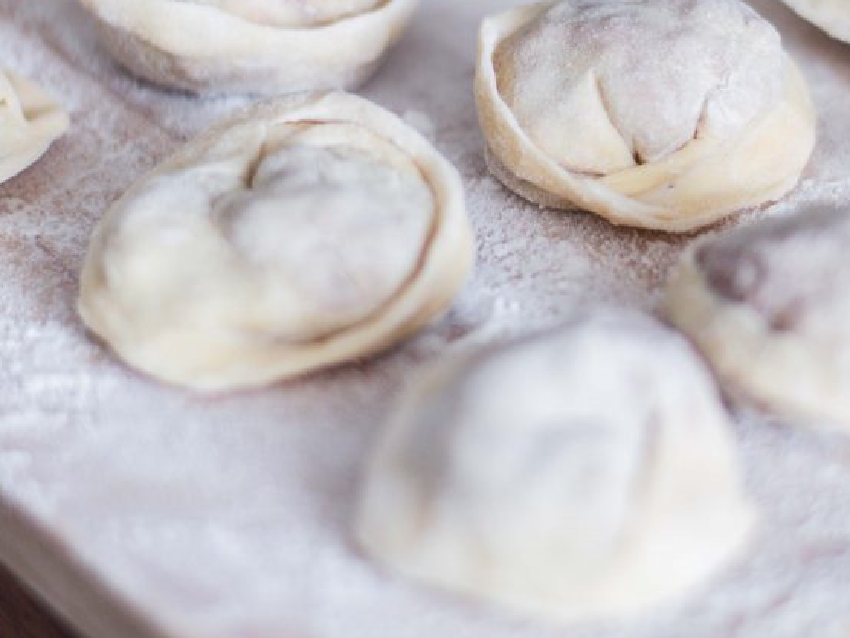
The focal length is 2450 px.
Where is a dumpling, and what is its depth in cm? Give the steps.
Pixel: (560, 475)
Endpoints: (363, 487), (736, 463)
Size in the image = √((736 − 363)² + (487 − 463)²) = 374 px
True size ≈ 3.9 cm
Distance = focal length × true size / size in the image = 2450 × 3.9 / 374 = 25.5 cm
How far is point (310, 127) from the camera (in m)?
0.30
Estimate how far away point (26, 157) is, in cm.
31.6
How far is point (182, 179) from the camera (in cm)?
29.5
